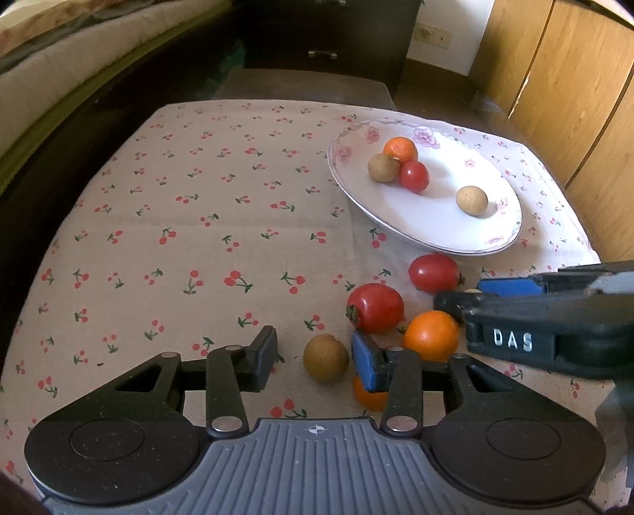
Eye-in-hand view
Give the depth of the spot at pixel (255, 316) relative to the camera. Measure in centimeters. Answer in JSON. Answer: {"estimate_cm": 17.9}
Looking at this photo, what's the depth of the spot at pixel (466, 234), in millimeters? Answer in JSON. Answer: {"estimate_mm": 233}
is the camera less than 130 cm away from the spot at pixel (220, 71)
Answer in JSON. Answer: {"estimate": true}
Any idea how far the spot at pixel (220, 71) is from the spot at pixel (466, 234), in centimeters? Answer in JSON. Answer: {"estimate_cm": 76.5}
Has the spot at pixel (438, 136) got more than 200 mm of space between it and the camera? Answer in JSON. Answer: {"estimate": true}
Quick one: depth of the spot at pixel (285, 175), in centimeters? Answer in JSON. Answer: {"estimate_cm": 26.1}
